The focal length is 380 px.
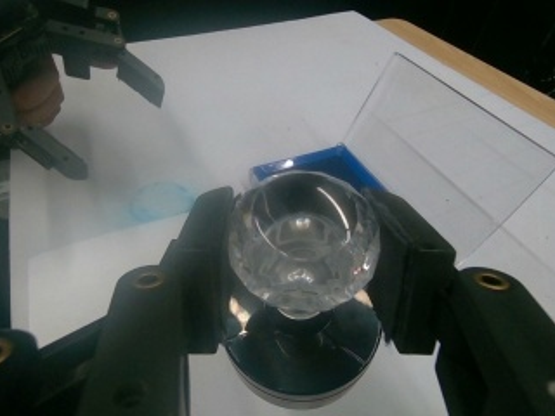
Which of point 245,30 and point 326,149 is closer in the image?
point 326,149

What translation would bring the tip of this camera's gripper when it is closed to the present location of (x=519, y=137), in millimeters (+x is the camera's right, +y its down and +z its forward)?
(126, -45, 94)

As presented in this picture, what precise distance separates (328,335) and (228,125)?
0.978ft

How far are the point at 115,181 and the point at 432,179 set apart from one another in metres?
0.242

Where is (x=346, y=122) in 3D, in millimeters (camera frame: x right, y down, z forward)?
(68, -86, 378)

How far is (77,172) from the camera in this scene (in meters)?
0.226

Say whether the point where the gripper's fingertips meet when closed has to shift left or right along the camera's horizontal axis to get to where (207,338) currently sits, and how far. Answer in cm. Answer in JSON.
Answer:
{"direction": "left", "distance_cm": 2.0}

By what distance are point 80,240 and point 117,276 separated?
0.045m

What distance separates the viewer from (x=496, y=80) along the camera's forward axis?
1.634ft

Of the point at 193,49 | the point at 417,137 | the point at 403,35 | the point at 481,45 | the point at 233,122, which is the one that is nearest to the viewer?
the point at 417,137

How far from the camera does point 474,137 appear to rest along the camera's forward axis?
0.753 ft

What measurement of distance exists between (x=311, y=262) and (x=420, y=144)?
8.53 inches

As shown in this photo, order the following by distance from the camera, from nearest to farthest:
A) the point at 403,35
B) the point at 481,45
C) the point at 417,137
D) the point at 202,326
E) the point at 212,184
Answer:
the point at 202,326 → the point at 417,137 → the point at 212,184 → the point at 403,35 → the point at 481,45

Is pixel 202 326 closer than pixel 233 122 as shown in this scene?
Yes

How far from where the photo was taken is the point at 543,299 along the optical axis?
24.7 centimetres

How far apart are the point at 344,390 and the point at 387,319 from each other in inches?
0.84

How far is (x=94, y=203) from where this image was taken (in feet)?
0.925

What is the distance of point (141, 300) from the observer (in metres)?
0.065

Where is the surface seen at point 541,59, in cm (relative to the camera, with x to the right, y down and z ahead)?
(106.8, -60.0, 154.4)

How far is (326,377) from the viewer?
8.9 centimetres

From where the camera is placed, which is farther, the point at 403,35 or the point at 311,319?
the point at 403,35

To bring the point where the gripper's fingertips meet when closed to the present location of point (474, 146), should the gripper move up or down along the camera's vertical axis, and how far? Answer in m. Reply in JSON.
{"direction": "up", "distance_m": 0.044}

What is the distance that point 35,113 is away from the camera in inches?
11.04

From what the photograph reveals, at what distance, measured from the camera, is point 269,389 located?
88 millimetres

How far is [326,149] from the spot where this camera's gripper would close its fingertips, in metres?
0.213

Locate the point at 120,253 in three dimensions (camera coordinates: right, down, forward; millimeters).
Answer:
(-106, 31, 250)

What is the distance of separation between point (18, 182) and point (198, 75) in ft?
0.730
